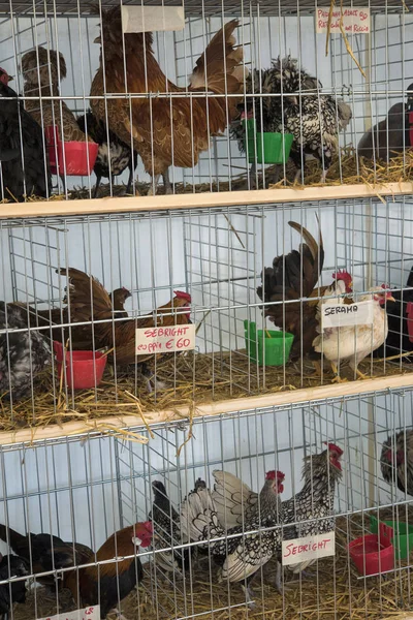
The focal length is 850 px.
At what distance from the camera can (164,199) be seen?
6.19 feet

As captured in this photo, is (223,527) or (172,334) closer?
(172,334)

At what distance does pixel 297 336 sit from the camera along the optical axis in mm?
2271

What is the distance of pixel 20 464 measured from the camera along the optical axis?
2.47m

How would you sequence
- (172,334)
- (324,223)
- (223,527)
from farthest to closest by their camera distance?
(324,223) > (223,527) > (172,334)

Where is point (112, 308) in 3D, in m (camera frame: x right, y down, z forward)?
(-0.23, 0.00, 2.03)

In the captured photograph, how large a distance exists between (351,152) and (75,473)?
126cm

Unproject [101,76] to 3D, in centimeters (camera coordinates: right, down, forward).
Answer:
(-24, -54, 195)

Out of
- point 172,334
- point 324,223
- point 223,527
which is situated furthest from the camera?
point 324,223

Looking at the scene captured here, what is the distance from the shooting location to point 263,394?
207 centimetres

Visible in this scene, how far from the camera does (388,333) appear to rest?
2488mm

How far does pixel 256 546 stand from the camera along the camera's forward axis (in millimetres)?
2227

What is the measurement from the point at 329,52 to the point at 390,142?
1.56 ft

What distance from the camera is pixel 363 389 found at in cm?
216

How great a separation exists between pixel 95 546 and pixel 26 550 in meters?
0.40

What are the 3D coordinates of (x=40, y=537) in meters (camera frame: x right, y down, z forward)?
(-0.43, 0.59, 2.19)

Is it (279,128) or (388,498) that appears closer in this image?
(279,128)

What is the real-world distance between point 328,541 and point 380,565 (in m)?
0.22

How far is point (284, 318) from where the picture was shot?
214cm

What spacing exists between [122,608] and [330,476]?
68 centimetres

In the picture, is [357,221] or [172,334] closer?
[172,334]

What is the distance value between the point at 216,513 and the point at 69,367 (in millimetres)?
684

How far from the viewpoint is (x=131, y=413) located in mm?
1933
